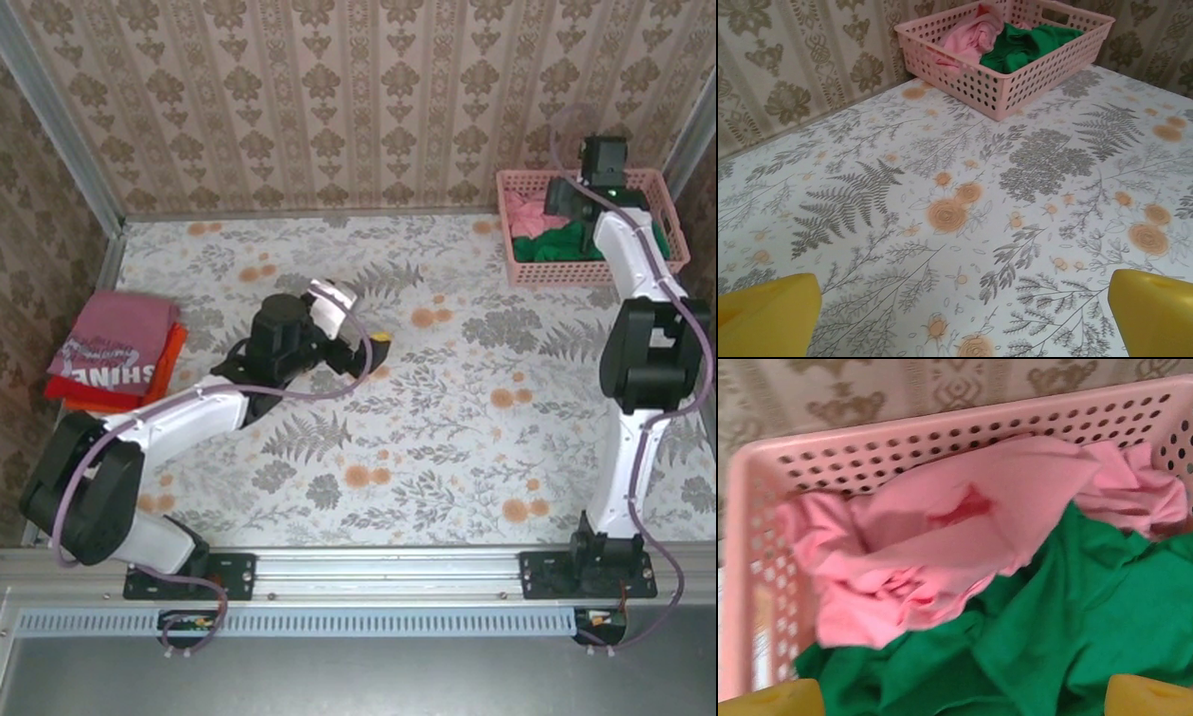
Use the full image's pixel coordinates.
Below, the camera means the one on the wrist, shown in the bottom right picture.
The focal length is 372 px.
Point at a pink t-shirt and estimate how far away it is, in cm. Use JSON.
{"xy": [938, 544], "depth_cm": 21.5}
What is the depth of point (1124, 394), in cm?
25.7
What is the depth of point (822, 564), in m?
0.23
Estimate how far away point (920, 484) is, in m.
0.26
